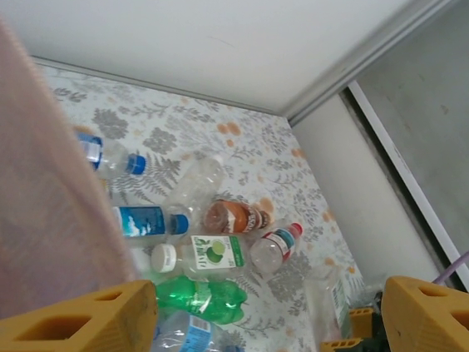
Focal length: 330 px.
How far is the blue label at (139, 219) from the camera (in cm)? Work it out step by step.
Real span ≈ 3.8 cm
Edge pixels: (139, 206), (139, 235)
Apparent span = 235 - 206 = 29 px
Distance from the camera = focal length × real span / apparent span = 330 × 3.8 / 29 = 43.2 cm
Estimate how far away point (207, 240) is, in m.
0.506
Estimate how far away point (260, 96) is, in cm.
94.5
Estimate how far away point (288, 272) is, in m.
0.662
